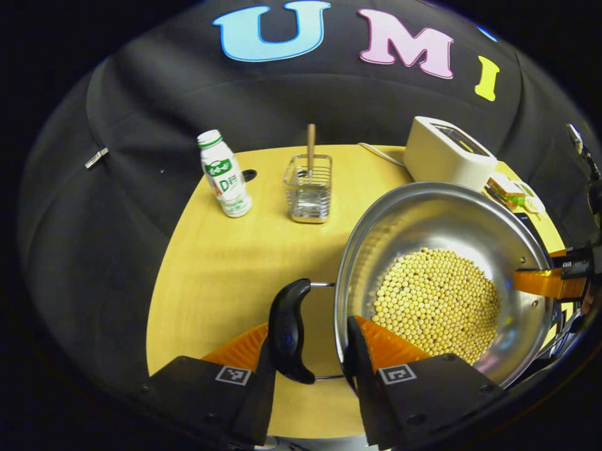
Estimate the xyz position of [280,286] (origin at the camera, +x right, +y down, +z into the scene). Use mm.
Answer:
(-33, 107, 297)

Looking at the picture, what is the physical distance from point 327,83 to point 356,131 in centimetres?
21.9

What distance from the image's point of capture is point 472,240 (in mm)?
191

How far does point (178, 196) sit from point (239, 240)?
1.868 ft

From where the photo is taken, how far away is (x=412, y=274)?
19.1 centimetres

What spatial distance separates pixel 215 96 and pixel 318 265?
595 millimetres

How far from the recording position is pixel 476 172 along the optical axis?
250 mm

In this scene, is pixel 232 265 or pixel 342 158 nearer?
pixel 232 265

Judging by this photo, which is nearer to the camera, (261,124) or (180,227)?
(180,227)

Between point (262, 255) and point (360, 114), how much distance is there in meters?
0.570

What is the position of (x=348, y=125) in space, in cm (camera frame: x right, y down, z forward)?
(15.1, -37.7, 57.5)

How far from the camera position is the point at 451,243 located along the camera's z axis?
7.99 inches

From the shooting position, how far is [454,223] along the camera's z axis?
0.194 m

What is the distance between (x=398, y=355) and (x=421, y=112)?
2.559 ft

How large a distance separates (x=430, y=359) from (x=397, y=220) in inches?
5.93

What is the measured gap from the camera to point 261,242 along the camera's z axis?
1.169ft

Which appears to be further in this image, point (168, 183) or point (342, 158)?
point (168, 183)

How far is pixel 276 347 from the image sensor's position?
0.101m

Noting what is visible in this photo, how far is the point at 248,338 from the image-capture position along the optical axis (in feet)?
0.351

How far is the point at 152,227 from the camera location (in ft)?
2.062

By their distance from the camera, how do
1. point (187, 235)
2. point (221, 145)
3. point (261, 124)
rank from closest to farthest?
point (221, 145)
point (187, 235)
point (261, 124)

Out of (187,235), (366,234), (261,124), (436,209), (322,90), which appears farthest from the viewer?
(261,124)

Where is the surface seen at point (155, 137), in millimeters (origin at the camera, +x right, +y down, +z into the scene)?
(-502, -340, 487)
